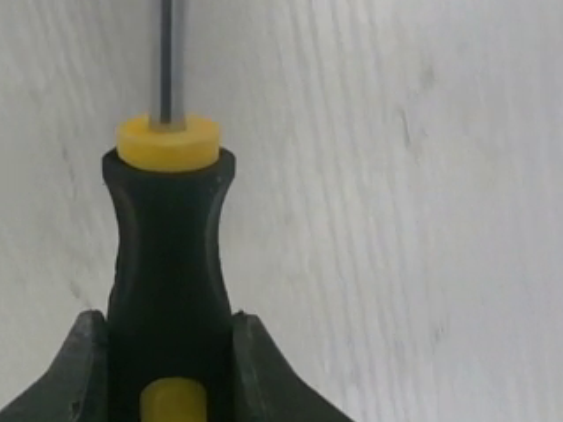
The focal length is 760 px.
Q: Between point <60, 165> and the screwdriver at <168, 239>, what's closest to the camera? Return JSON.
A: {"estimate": "screwdriver at <168, 239>"}
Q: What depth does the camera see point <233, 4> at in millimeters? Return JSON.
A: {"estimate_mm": 180}
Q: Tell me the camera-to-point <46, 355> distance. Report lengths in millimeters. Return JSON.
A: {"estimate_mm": 221}
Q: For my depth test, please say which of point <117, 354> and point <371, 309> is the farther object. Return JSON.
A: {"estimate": "point <371, 309>"}
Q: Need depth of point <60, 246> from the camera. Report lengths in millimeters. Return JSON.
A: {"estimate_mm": 204}
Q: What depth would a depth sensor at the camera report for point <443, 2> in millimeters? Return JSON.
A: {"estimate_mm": 186}
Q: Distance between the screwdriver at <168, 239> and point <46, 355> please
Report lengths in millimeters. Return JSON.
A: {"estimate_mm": 116}
